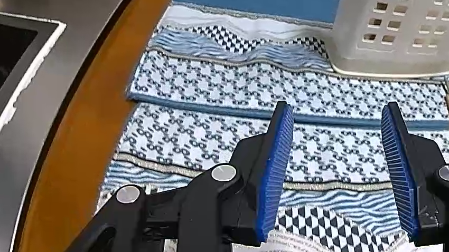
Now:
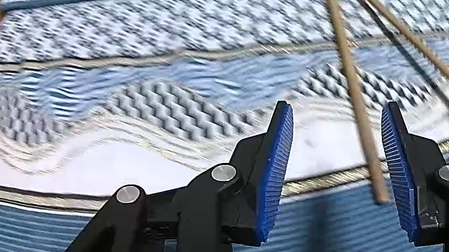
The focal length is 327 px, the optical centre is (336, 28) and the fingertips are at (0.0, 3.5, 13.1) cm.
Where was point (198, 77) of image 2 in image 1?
[348, 206]
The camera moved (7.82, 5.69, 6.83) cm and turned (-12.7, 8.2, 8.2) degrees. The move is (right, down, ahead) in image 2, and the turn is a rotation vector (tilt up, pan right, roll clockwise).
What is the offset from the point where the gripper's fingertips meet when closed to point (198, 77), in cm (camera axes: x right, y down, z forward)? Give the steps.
Match in image 1: (348, 206)
Lens distortion: too large to triangulate
Estimated depth ≈ 19.2 cm
Right of the camera ≈ -8.8 cm
Down from the camera ≈ 3.1 cm
Offset = (right, down, depth) - fingertips = (-8.8, 3.1, 19.2) - (0.0, 3.5, 13.1) = (-8.8, -0.4, 6.1) cm
Between the fingers? no
